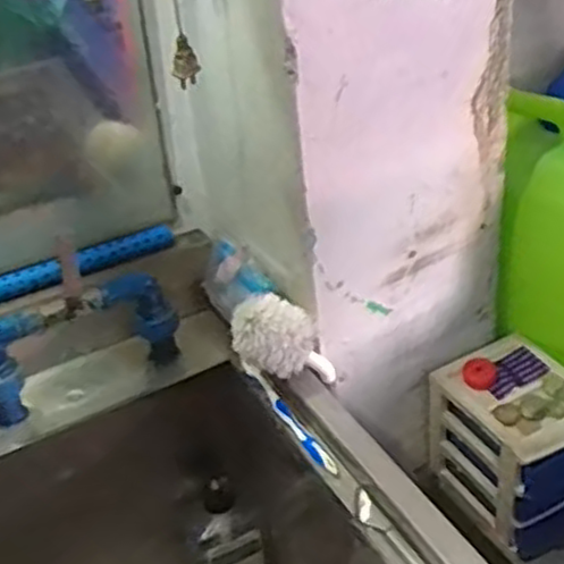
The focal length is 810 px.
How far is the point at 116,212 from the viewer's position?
98.2cm

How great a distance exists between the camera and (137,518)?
3.179 ft

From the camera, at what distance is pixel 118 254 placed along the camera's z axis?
940mm

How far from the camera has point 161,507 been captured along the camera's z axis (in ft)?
3.21

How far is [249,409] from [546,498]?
33.6 cm

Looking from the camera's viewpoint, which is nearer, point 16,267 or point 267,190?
point 267,190

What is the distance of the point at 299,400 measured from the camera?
2.693 feet

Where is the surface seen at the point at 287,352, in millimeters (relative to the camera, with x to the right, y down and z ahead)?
(6, 66, 786)

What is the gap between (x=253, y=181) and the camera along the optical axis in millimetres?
848

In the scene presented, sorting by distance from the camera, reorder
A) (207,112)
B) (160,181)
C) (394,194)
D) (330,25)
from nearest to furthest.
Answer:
(330,25), (394,194), (207,112), (160,181)

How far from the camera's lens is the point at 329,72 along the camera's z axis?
27.12 inches

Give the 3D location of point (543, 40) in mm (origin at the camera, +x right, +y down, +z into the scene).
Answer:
(352, -325, 1043)

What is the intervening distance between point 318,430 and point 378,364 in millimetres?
137

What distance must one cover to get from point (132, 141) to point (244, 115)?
19.1cm

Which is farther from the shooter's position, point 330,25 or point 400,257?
point 400,257

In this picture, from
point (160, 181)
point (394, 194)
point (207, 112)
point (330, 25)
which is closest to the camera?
point (330, 25)

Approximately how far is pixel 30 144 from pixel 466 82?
1.530 ft

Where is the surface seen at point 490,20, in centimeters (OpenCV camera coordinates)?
(20.1, -25.2, 74.9)

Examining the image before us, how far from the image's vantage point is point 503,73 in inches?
30.99

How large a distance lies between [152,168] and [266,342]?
0.29 m

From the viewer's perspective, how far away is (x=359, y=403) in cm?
91.1

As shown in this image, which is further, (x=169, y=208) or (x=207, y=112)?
(x=169, y=208)

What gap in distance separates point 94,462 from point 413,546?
1.267ft
